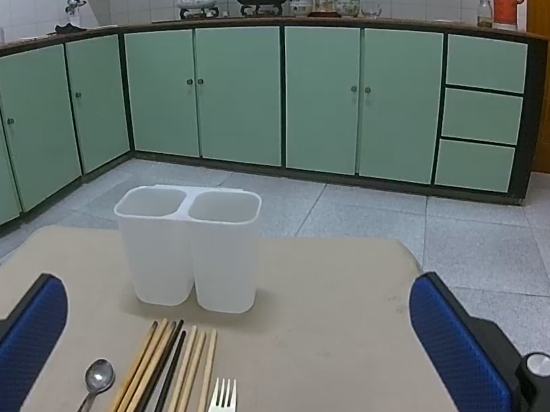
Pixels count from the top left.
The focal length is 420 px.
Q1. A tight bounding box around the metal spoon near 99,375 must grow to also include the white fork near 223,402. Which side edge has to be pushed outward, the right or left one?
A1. right

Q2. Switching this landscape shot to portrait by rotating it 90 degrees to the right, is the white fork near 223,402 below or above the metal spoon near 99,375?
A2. below

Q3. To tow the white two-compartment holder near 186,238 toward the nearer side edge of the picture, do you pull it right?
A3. no

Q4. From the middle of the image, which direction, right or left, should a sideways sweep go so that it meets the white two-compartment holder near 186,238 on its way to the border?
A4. left

